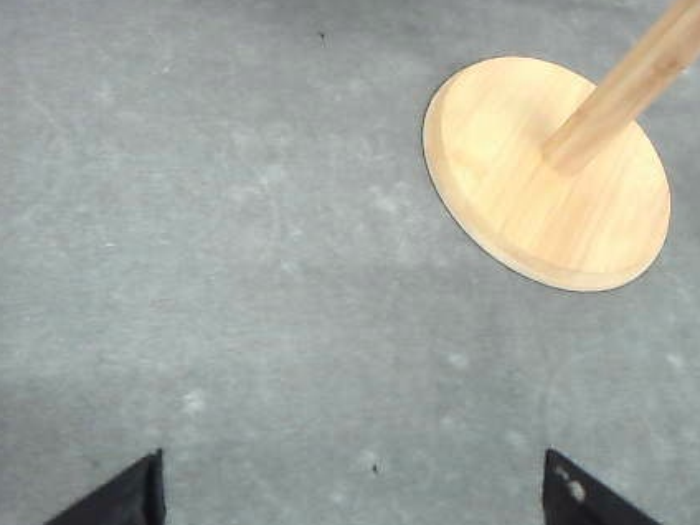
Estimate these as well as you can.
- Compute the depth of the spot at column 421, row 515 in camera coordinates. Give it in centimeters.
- It's 30.9 centimeters away.
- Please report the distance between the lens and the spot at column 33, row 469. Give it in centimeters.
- It's roughly 27.0 centimeters from the lens.
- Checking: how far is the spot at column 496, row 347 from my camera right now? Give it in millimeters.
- Around 363 millimeters.
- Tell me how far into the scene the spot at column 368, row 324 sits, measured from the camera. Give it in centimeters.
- The depth is 34.6 centimeters.
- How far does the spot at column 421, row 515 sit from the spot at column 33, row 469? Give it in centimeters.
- approx 15.3 centimeters
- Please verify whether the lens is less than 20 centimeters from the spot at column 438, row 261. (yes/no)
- no
